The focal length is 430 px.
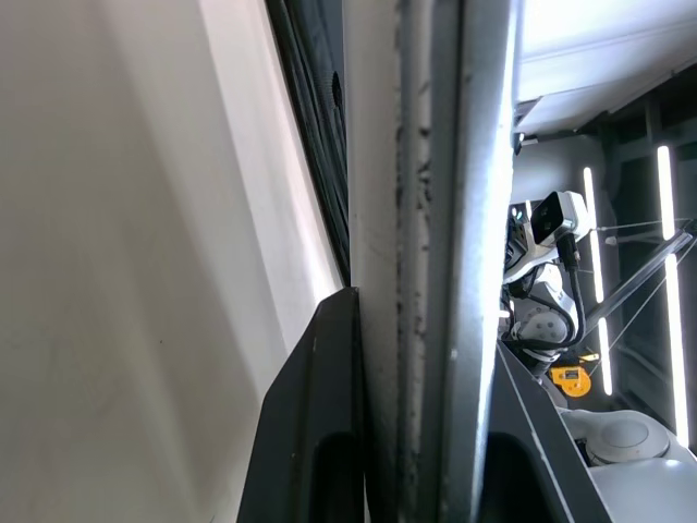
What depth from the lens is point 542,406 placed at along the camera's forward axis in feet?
0.220

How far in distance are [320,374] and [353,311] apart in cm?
1.5

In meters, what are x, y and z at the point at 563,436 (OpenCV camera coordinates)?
(0.032, 0.026, 0.064)

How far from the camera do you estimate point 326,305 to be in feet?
0.264

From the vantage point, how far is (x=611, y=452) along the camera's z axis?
35.3 centimetres

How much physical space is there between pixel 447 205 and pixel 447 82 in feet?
0.047

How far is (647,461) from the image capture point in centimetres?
33.6

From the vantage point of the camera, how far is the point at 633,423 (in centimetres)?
37.7

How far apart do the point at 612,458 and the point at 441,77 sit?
0.408 m

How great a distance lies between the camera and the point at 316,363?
0.226 feet

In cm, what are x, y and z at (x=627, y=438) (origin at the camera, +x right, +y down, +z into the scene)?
(24.0, 15.3, 36.3)

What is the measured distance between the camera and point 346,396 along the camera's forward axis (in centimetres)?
6.4

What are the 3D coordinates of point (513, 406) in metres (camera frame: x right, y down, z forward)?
(0.026, 0.023, 0.066)

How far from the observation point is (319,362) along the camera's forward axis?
0.069 meters

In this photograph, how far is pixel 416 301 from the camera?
0.056m
